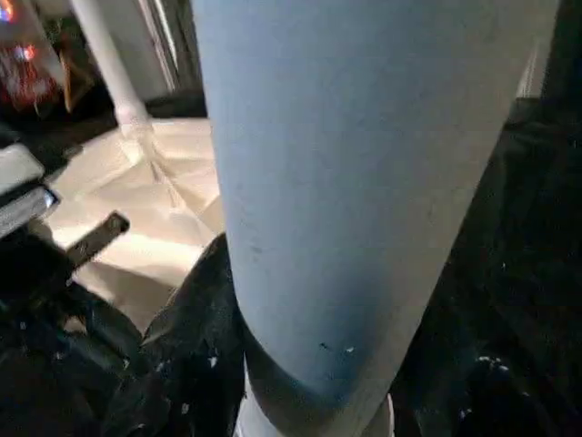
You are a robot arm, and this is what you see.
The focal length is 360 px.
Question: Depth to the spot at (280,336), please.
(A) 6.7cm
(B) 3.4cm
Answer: (A) 6.7cm

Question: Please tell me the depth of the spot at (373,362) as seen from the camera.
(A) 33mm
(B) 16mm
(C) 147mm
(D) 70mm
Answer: (D) 70mm

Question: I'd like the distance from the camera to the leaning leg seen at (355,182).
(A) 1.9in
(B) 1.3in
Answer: (A) 1.9in

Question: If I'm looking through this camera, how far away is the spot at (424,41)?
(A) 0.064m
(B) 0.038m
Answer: (B) 0.038m

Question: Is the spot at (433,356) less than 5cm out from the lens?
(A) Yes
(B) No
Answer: (B) No

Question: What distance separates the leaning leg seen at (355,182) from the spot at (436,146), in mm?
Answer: 11mm

